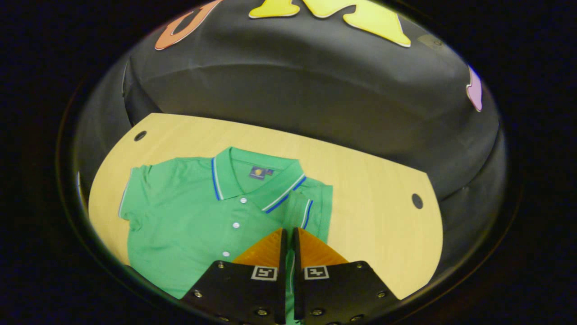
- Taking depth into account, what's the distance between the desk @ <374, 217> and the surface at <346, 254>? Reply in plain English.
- ~10.2 cm
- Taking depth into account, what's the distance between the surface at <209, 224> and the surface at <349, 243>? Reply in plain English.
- ~21.4 cm
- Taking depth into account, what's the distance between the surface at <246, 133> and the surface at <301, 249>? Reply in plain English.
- ~31.8 cm
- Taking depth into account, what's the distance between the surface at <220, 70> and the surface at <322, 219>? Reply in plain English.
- ~41.8 cm
